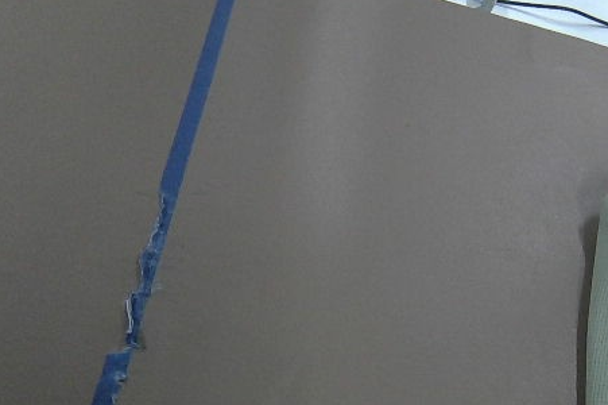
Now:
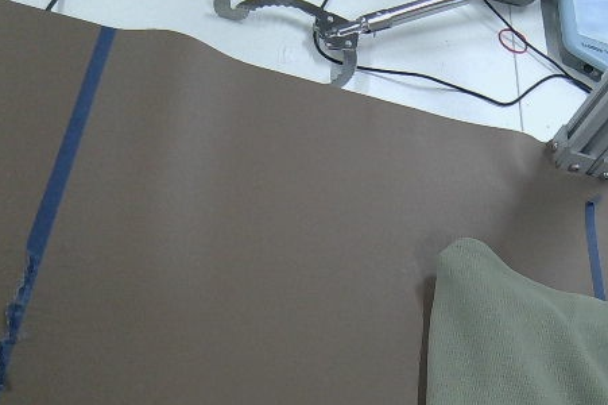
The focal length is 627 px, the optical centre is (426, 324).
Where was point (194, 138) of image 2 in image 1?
[337, 69]
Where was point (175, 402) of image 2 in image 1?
[323, 371]
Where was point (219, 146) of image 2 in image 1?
[363, 78]
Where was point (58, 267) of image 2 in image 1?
[194, 212]
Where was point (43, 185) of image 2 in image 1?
[177, 119]
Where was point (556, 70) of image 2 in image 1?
out of view
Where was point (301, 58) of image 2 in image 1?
out of view
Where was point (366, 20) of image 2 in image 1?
out of view
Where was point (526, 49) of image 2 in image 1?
out of view
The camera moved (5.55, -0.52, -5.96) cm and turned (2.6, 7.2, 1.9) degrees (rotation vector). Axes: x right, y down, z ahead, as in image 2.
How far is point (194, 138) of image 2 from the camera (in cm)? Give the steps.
Match in image 1: (337, 69)
Lens distortion: small
With the camera's turn undone = (337, 69) rotated by (-2.6, -7.2, -1.9) degrees = (249, 100)
Shift in x = 249 - 194 = 55 px
Pixels from centre = 249 - 426 = -177 px
Depth = (focal length · move right - pixels from centre · move ahead) / shift = (627 · 5.55 - (-177) · (-5.96)) / 55 = (3479.85 - 1054.92) / 55 = 2424.93 / 55 = 44.1 cm
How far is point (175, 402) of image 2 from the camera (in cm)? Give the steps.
Match in image 1: (323, 371)
Lens distortion: small
With the camera's turn undone = (323, 371) rotated by (-2.6, -7.2, -1.9) degrees = (241, 406)
Shift in x = 241 - 175 = 66 px
Pixels from centre = 241 - 426 = -185 px
Depth = (focal length · move right - pixels from centre · move ahead) / shift = (627 · 5.55 - (-185) · (-5.96)) / 66 = (3479.85 - 1102.6) / 66 = 2377.25 / 66 = 36.0 cm
